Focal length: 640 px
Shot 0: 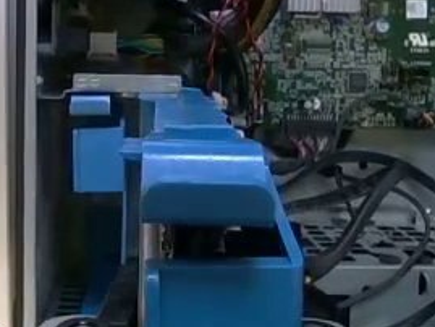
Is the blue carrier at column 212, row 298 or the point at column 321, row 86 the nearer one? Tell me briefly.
The nearer one is the blue carrier at column 212, row 298.
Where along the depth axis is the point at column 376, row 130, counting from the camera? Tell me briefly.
It's 42.2 cm away.
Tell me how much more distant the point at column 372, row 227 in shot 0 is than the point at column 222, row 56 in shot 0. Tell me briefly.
It's 7.1 cm deeper.
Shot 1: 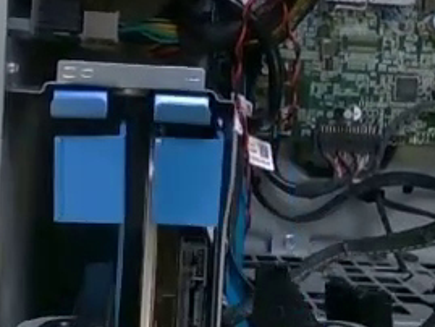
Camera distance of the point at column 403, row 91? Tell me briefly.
33.9 cm, roughly.
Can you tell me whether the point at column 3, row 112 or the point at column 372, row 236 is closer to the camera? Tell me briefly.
The point at column 3, row 112 is closer.
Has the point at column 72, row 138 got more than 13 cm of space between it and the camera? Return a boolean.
true
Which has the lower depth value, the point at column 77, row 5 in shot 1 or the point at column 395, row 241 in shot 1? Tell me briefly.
The point at column 77, row 5 in shot 1, it seems.
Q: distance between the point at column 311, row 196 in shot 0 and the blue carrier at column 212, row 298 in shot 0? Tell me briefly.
About 32.3 cm.
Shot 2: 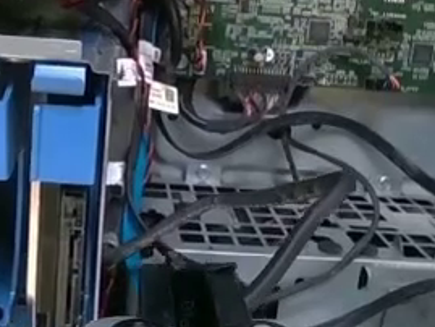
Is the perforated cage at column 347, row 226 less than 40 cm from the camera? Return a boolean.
true
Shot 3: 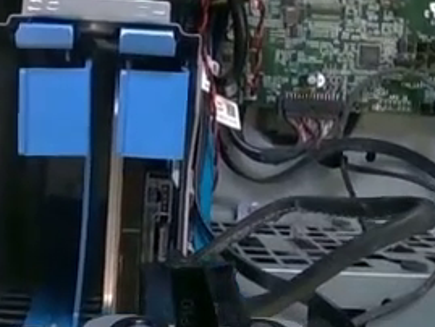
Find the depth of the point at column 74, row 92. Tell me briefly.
Maybe 18.5 cm.
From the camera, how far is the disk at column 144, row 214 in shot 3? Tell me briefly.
Depth: 19.8 cm.
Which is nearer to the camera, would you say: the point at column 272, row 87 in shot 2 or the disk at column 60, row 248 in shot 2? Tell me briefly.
The disk at column 60, row 248 in shot 2.
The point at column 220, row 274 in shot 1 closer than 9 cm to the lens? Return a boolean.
false
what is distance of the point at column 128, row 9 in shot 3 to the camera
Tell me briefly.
It's about 18.5 cm away.
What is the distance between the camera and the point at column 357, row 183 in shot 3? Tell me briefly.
Maybe 36.1 cm.
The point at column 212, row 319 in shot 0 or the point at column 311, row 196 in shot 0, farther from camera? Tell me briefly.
Farther: the point at column 311, row 196 in shot 0
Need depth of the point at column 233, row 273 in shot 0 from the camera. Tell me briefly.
10.2 cm, roughly.
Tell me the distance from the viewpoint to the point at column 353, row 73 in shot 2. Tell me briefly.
35.4 cm, roughly.
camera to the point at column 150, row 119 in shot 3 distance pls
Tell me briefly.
I'd estimate 19.0 cm.
